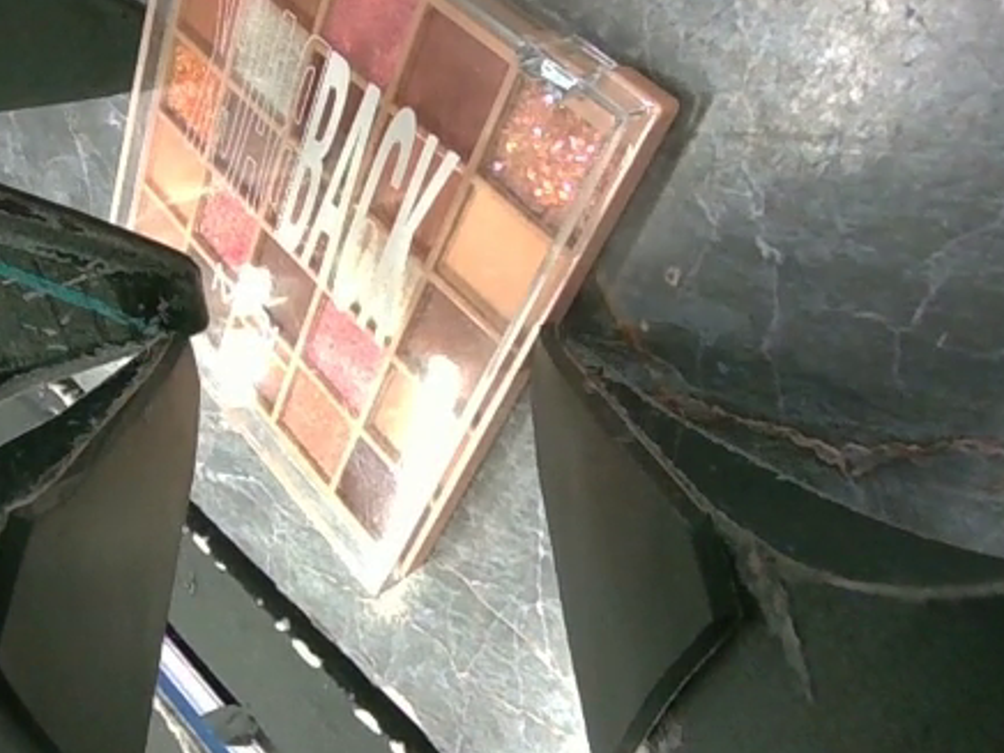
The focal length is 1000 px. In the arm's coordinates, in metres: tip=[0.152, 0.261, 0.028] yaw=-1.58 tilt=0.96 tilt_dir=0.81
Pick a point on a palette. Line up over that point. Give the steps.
Palette: at (390, 148)
Where the gripper would land: (445, 326)
Error right in the picture ≈ -0.010 m
Error up in the picture ≈ 0.028 m
Picture right, in the arm's axes = (cos(yaw), sin(yaw)) = (cos(-1.58), sin(-1.58)) = (-0.009, -1.000)
Picture up, in the arm's axes = (-sin(yaw), cos(yaw)) = (1.000, -0.009)
Move = error right * picture right + error up * picture up = -0.010 * (-0.009, -1.000) + 0.028 * (1.000, -0.009) = (0.028, 0.010) m
Goal = tip + move = (0.152, 0.261) + (0.028, 0.010) = (0.180, 0.271) m
Length of the move = sqrt(0.028^2 + 0.010^2) = 0.030 m
Lined up to begin with (within 0.02 m)? 0.030 >= 0.02, so no
